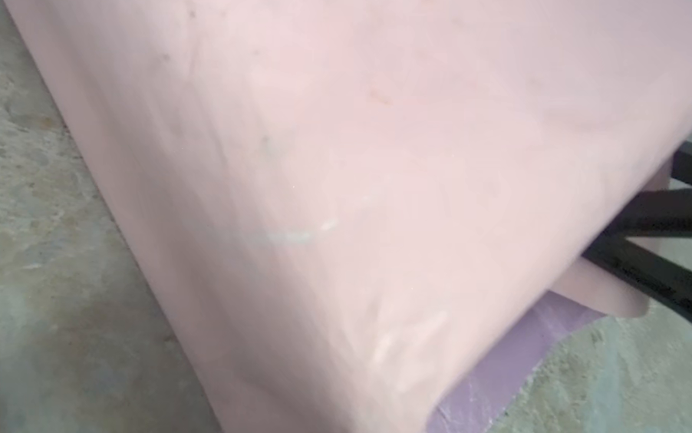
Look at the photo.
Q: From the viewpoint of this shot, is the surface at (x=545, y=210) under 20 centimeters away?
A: yes
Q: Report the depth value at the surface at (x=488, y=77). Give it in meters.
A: approx. 0.101 meters
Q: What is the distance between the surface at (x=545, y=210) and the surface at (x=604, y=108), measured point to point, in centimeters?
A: approx. 3.3 centimeters
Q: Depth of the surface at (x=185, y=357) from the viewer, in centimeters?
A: approx. 13.3 centimeters
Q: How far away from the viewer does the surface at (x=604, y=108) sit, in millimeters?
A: approx. 114 millimeters
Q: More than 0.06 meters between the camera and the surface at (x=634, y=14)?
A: yes
